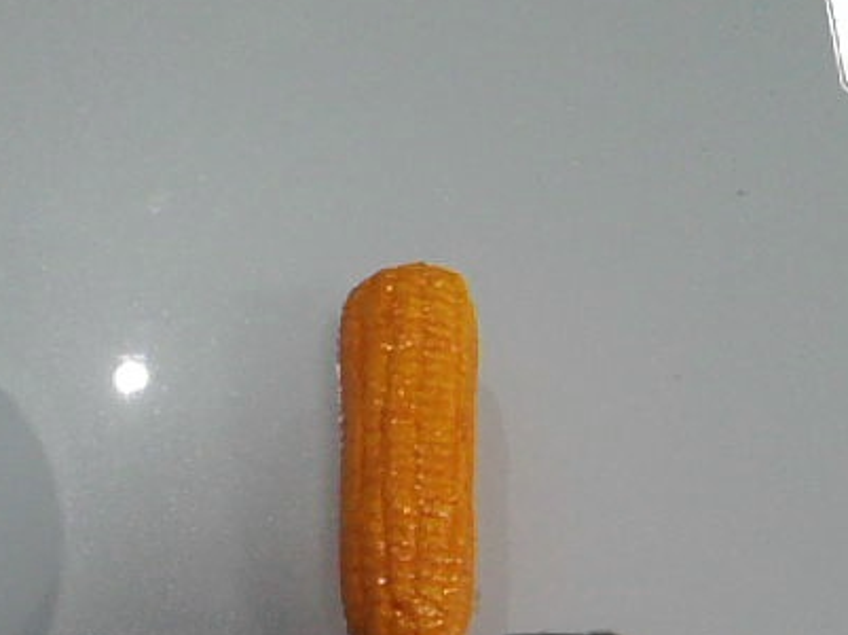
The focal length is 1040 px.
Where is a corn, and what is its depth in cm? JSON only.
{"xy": [409, 322], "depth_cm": 31.4}
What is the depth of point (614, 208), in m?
0.388
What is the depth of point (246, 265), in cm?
38.3
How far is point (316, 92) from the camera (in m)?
0.421
